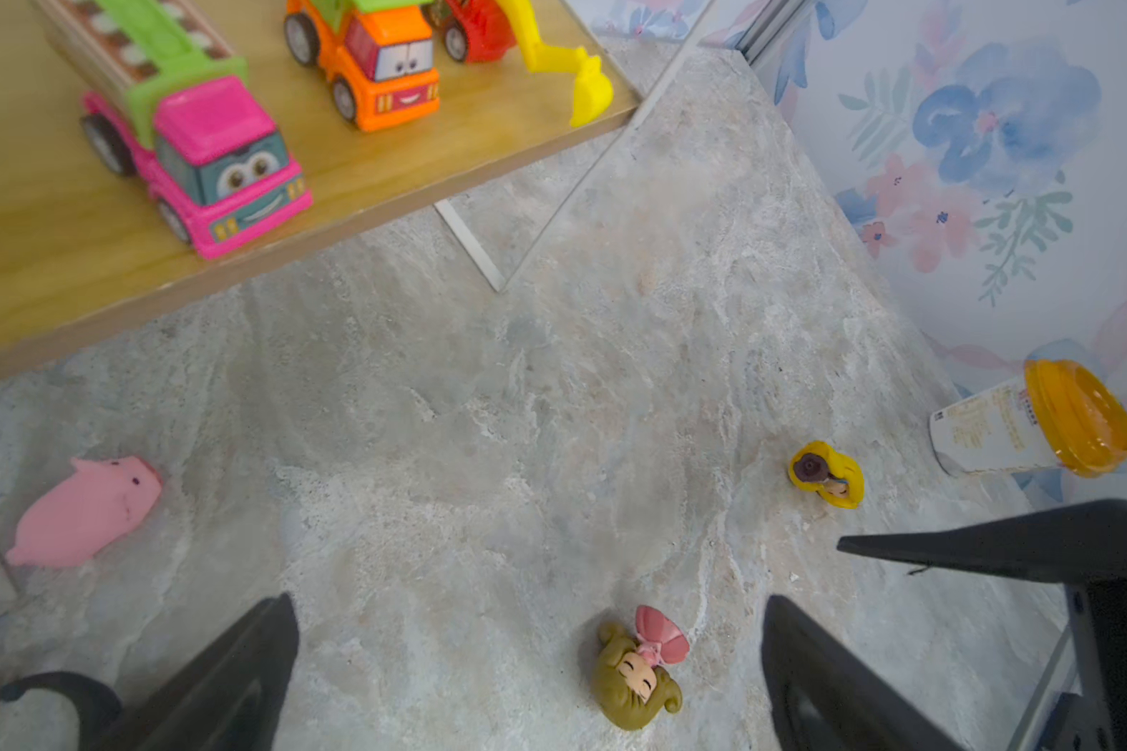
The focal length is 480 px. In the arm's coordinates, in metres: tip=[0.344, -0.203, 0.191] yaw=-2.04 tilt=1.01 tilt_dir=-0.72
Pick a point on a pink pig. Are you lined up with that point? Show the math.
Pink pig: pixel (99, 504)
Where the gripper would land if lowered vertically: (387, 625)
Error right in the picture ≈ -0.124 m
Error up in the picture ≈ 0.041 m
Picture right, in the arm's axes = (cos(yaw), sin(yaw)) = (cos(-2.04), sin(-2.04)) = (-0.452, -0.892)
Picture up, in the arm's axes = (-sin(yaw), cos(yaw)) = (0.892, -0.452)
Move = error right * picture right + error up * picture up = -0.124 * (-0.452, -0.892) + 0.041 * (0.892, -0.452) = (0.093, 0.092) m
Target = tip + move = (0.344, -0.203) + (0.093, 0.092) = (0.437, -0.111) m
Distance to move = sqrt(0.093^2 + 0.092^2) = 0.131 m
Lined up (within 0.02 m)? 0.131 >= 0.02, so no
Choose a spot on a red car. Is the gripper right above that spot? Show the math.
Red car: pixel (466, 16)
Where the gripper would land if lowered vertically: (387, 625)
Error right in the picture ≈ -0.022 m (measured parallel to the ground, though from here the point appears right of the landing spot)
Error up in the picture ≈ 0.173 m
Picture right, in the arm's axes = (cos(yaw), sin(yaw)) = (cos(-2.04), sin(-2.04)) = (-0.452, -0.892)
Picture up, in the arm's axes = (-sin(yaw), cos(yaw)) = (0.892, -0.452)
Move = error right * picture right + error up * picture up = -0.022 * (-0.452, -0.892) + 0.173 * (0.892, -0.452) = (0.164, -0.059) m
Target = tip + move = (0.344, -0.203) + (0.164, -0.059) = (0.508, -0.262) m
Distance to move = sqrt(0.164^2 + (-0.059)^2) = 0.174 m
Lined up (within 0.02 m)? 0.174 >= 0.02, so no
